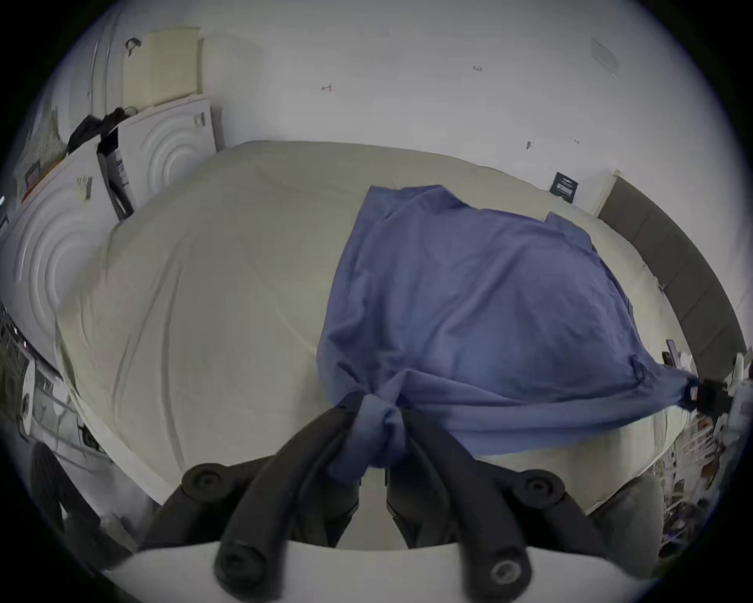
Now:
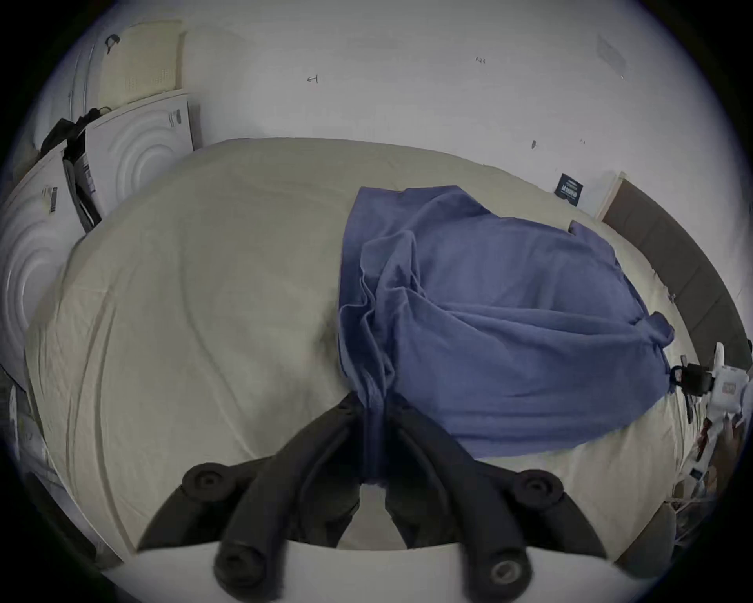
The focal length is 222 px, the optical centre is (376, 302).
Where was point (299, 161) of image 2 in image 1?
[317, 164]
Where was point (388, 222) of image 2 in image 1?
[385, 211]
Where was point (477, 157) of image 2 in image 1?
[474, 157]
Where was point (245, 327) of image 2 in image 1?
[292, 268]
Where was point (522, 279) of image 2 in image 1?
[482, 249]
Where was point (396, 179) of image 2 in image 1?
[395, 180]
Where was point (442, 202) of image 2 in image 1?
[428, 197]
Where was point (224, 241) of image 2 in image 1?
[269, 221]
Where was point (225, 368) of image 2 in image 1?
[279, 290]
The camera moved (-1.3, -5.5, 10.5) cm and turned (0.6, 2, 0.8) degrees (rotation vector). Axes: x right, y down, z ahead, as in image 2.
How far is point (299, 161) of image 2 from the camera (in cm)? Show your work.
Match in image 1: (317, 164)
Lens distortion: too large to triangulate
Estimated depth ≈ 41.2 cm
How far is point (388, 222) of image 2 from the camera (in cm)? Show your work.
Match in image 1: (385, 211)
Lens distortion: small
Corrected for the turn = (385, 211) rotated by (-0.6, -2, -0.8) degrees = (376, 214)
Shift in x = 376 - 388 = -12 px
Pixels from centre = 376 - 376 = 0 px
Depth = (focal length * move right - pixels from centre * move ahead) / shift = (222 * (-1.3) - 0 * 10.5) / (-12) = (-288.6 - 0) / (-12) = -288.6 / (-12) = 24.1 cm
